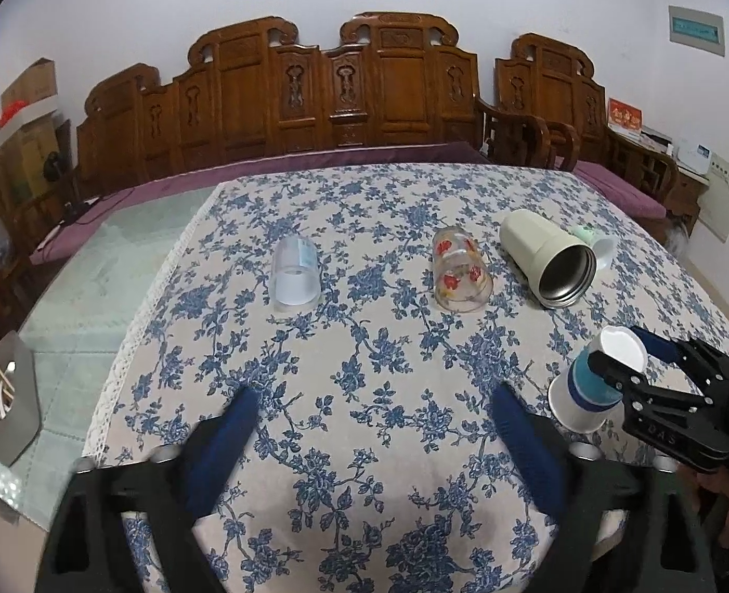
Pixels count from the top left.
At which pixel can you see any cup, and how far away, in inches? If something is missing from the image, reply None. column 592, row 388, 7.9 in
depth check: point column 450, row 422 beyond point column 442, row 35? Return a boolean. False
